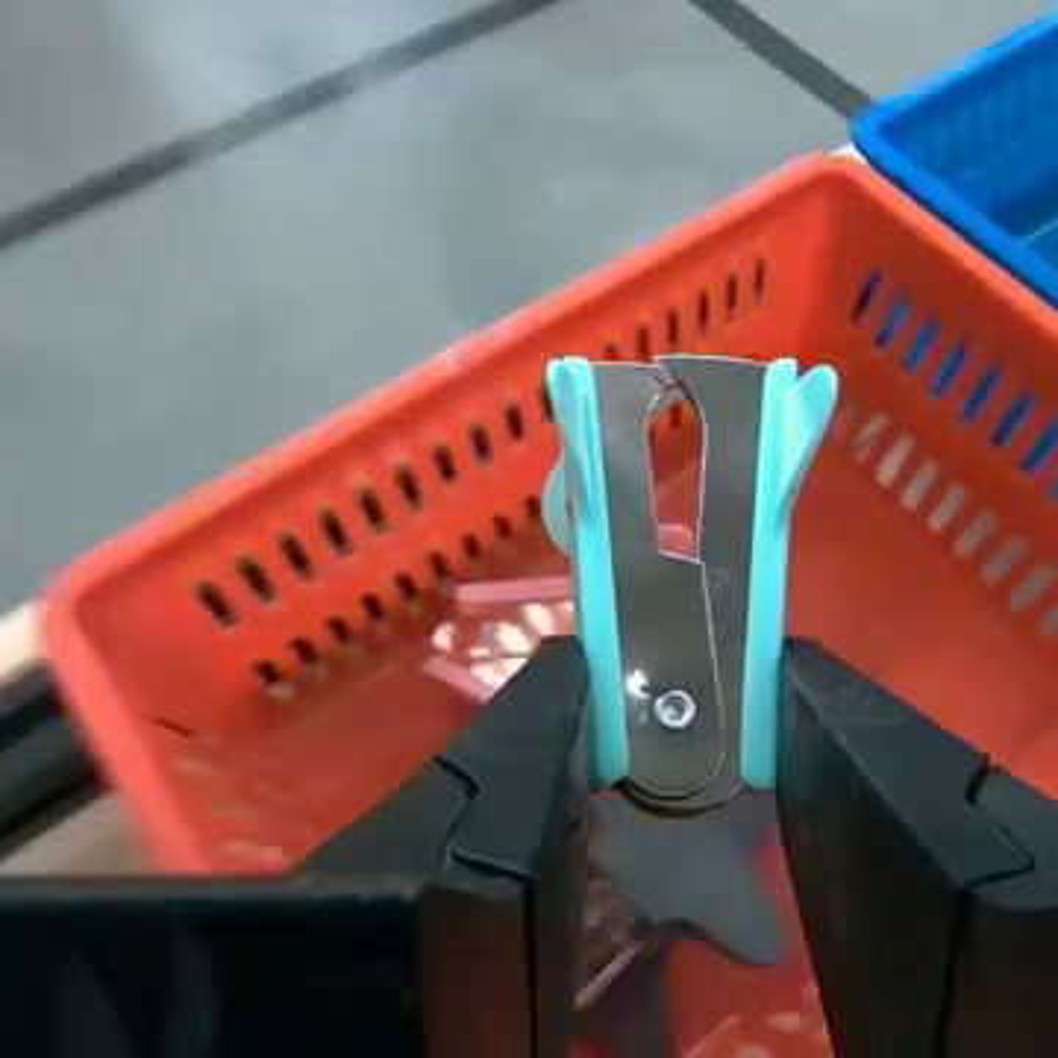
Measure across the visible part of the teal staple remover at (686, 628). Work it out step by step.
True size ≈ 5.2 cm
Edges: (682, 812), (692, 357)
Apparent size = √((692 - 682)² + (812 - 357)²) = 455 px
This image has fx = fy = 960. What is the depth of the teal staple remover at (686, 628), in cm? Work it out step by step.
Distance = focal length · true size / apparent size = 960 · 5.2 / 455 = 11.0 cm
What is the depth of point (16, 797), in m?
0.157
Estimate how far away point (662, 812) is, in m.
0.099
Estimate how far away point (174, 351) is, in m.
1.071
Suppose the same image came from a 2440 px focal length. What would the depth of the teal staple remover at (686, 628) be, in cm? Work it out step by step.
Distance = focal length · true size / apparent size = 2440 · 5.2 / 455 = 27.9 cm
